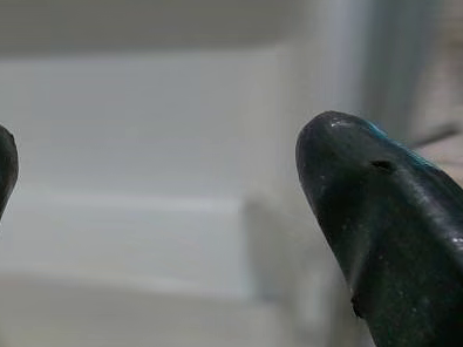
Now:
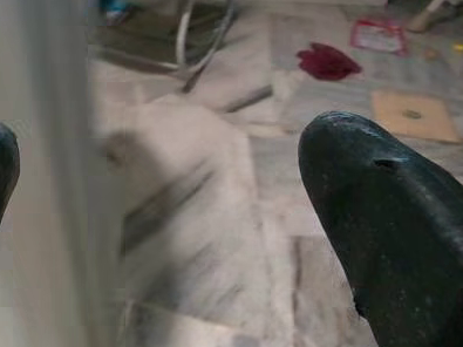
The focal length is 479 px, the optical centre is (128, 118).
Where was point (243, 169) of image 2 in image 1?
hidden
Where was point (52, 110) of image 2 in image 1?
hidden
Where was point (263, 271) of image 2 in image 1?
out of view
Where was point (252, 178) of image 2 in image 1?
hidden
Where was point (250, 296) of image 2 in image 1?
out of view
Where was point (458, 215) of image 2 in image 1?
on the gripper
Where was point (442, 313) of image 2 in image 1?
on the gripper
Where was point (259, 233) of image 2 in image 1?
hidden
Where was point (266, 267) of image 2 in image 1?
out of view
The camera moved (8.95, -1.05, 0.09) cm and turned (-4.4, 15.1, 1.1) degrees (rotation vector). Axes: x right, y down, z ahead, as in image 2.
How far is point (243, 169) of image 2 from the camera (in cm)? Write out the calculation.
In image 1: hidden, so can't triangulate
Estimated depth ≈ 121.0 cm
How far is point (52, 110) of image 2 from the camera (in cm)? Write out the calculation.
In image 1: hidden, so can't triangulate
Estimated depth ≈ 28.6 cm
